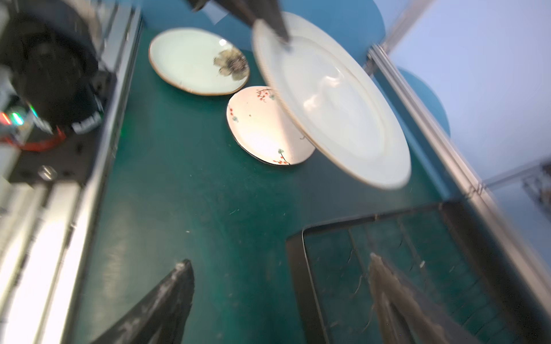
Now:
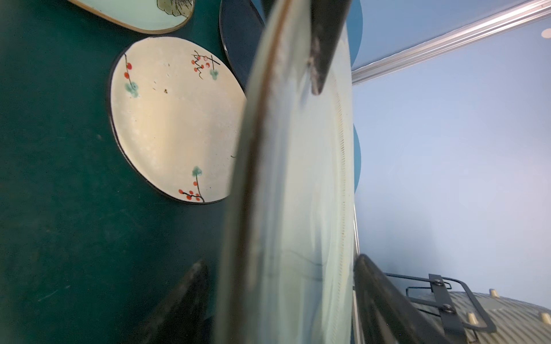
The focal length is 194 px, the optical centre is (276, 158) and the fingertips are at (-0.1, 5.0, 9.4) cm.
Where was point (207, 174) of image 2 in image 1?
[287, 151]
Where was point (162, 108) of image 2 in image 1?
[252, 123]
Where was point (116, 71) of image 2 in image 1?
[227, 113]
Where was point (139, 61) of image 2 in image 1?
[234, 106]
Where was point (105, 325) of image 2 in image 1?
[258, 229]
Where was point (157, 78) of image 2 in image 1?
[244, 111]
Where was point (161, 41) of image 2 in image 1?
[240, 93]
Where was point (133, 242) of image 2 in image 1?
[259, 190]
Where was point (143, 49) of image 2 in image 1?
[234, 100]
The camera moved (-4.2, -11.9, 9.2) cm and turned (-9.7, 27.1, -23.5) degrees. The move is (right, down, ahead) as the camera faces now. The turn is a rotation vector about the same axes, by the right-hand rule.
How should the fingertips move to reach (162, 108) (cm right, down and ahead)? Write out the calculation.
In image 1: (252, 123)
Lens distortion: small
Without the rotation = (252, 123) rotated by (9.7, -27.1, 23.5) degrees = (172, 48)
Disparity in y = 48 - 108 = -60 px
Pixels from centre = 48 - 158 = -110 px
Depth = (focal length * move down - pixels from centre * move ahead) / disparity = (194 * (-11.9) - (-110) * 9.2) / (-60) = (-2308.6 - (-1012)) / (-60) = -1296.6 / (-60) = 21.6 cm
Right of the camera ~ -12.7 cm
Down from the camera ~ -5.2 cm
From the fingertips = (right, down, depth) - fingertips = (-12.7, -5.2, 21.6) - (-0.1, 5.0, 9.4) = (-12.6, -10.2, 12.2) cm
Between the fingers? no
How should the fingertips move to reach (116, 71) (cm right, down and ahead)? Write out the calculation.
In image 1: (227, 113)
Lens distortion: small
Without the rotation = (227, 113) rotated by (9.7, -27.1, 23.5) degrees = (142, 15)
Disparity in y = 15 - 71 = -56 px
Pixels from centre = 15 - 158 = -143 px
Depth = (focal length * move down - pixels from centre * move ahead) / disparity = (194 * (-11.9) - (-143) * 9.2) / (-56) = (-2308.6 - (-1315.6)) / (-56) = -993 / (-56) = 17.7 cm
Right of the camera ~ -14.7 cm
Down from the camera ~ -7.4 cm
From the fingertips = (right, down, depth) - fingertips = (-14.7, -7.4, 17.7) - (-0.1, 5.0, 9.4) = (-14.6, -12.4, 8.3) cm
Between the fingers? no
